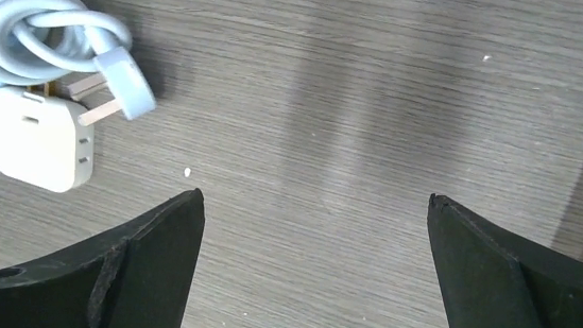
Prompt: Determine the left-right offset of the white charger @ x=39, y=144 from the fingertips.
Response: left 16.6 cm

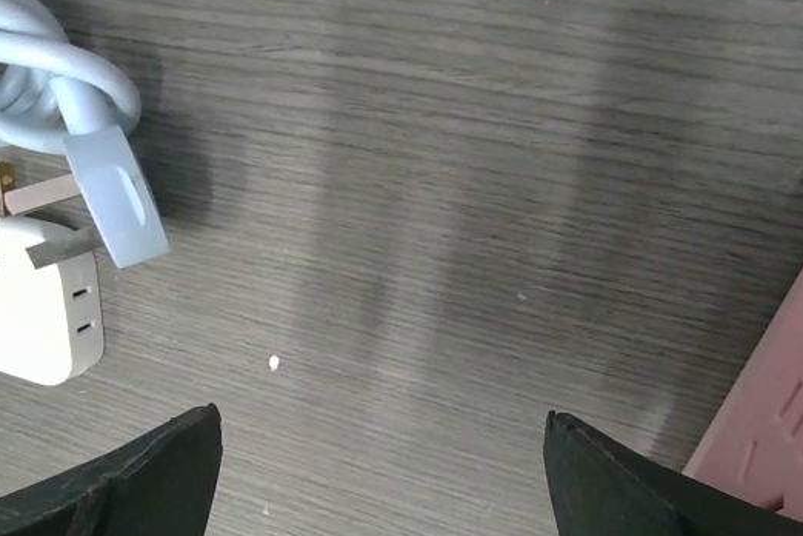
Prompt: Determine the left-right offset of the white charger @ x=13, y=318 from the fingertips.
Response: left 12.4 cm

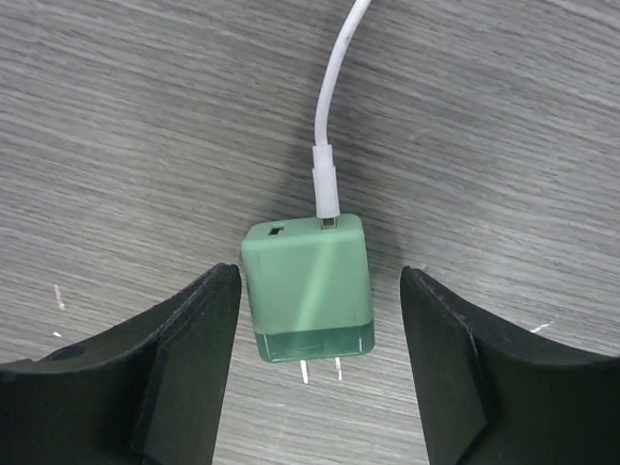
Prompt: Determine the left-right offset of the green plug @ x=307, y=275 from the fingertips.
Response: left 0.3 cm

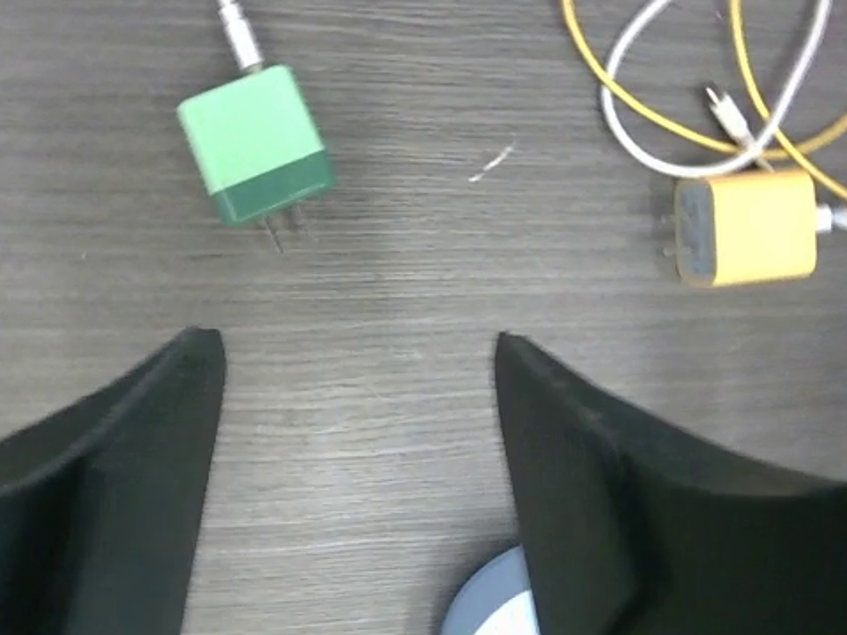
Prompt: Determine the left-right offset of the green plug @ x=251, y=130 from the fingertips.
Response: left 3.5 cm

